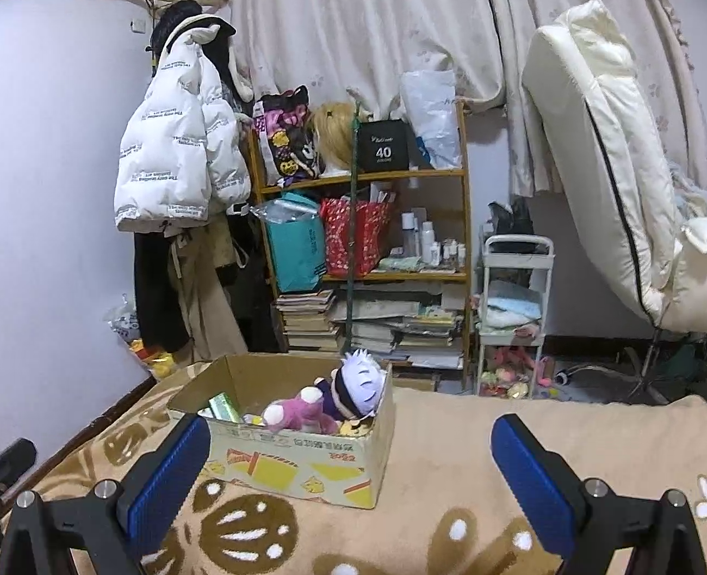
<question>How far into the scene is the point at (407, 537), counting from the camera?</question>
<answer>26.5 cm</answer>
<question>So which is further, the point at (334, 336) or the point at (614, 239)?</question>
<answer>the point at (334, 336)</answer>
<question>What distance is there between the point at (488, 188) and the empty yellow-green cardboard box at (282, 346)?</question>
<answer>I don't see an empty yellow-green cardboard box.</answer>
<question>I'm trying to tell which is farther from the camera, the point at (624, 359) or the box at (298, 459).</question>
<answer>the point at (624, 359)</answer>
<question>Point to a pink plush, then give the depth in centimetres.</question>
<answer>(298, 413), 30.1 cm</answer>
